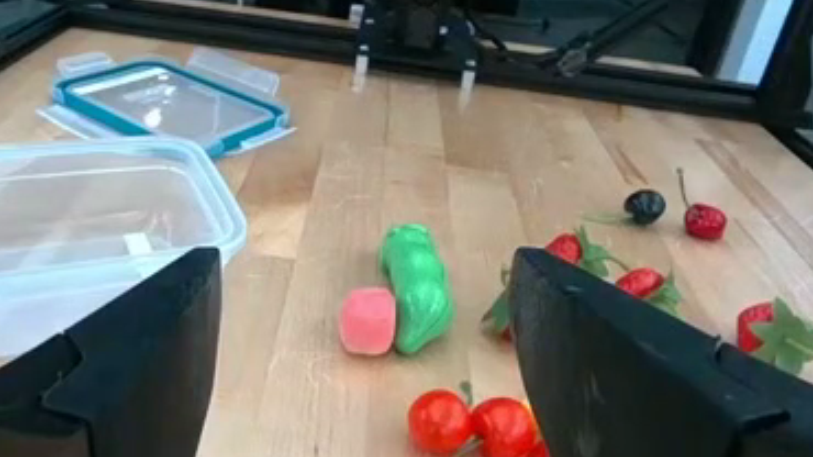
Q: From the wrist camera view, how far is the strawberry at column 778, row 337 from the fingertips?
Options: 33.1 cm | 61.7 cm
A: 33.1 cm
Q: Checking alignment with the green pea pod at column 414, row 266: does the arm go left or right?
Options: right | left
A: right
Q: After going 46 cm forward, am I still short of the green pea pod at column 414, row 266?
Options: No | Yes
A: No
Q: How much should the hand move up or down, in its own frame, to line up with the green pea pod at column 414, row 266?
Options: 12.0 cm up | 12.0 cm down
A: 12.0 cm down
